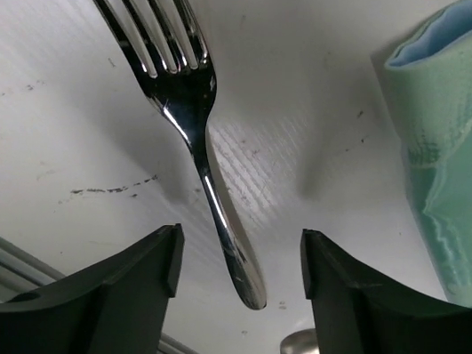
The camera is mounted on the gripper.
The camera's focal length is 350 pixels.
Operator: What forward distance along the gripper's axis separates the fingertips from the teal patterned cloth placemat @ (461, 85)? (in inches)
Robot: Approximately 0.5 in
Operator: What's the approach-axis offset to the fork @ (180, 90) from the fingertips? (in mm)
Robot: Approximately 21 mm
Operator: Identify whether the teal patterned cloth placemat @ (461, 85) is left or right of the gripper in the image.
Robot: Right
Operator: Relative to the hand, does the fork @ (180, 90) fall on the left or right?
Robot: Left
